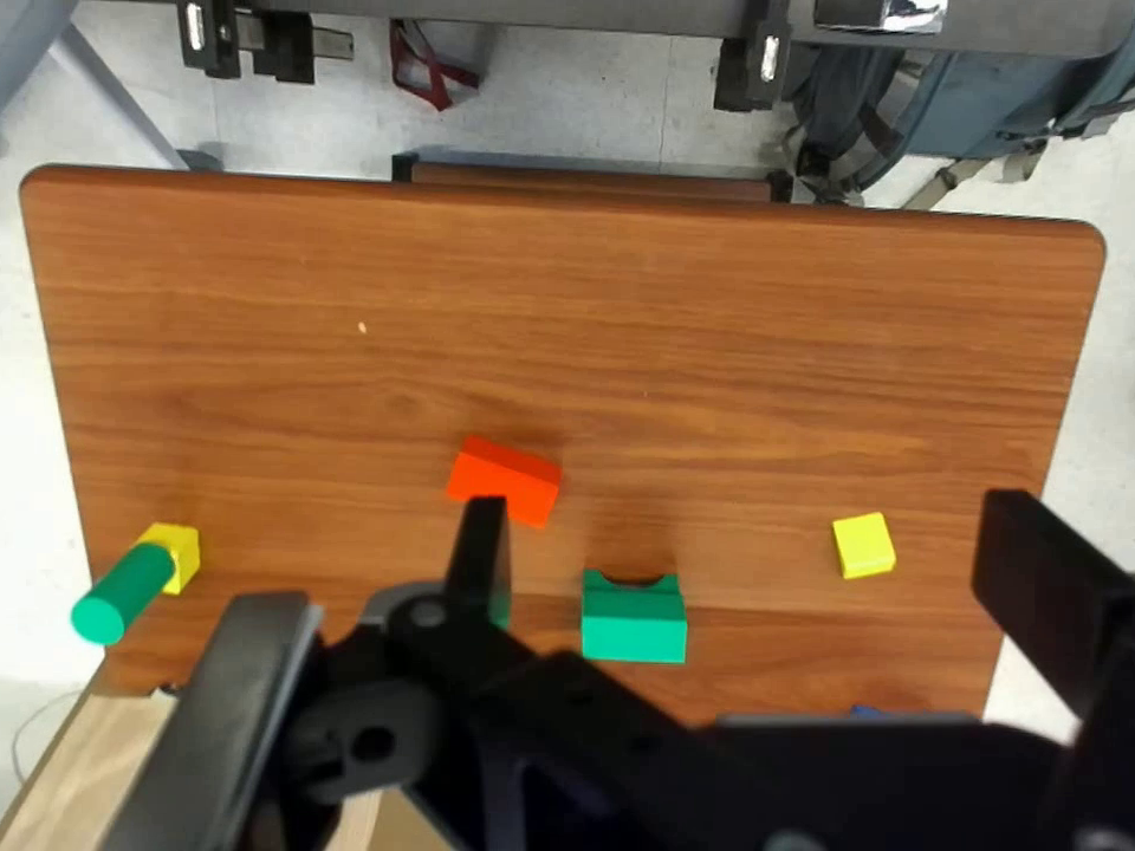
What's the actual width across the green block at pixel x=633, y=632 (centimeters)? 6.0 centimeters
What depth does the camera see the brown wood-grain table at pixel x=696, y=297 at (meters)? 0.481 meters
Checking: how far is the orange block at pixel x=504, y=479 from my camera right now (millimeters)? 501 millimeters
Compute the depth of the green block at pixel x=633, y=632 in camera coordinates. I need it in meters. 0.494 meters
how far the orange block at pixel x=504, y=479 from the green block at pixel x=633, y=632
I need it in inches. 4.5 inches
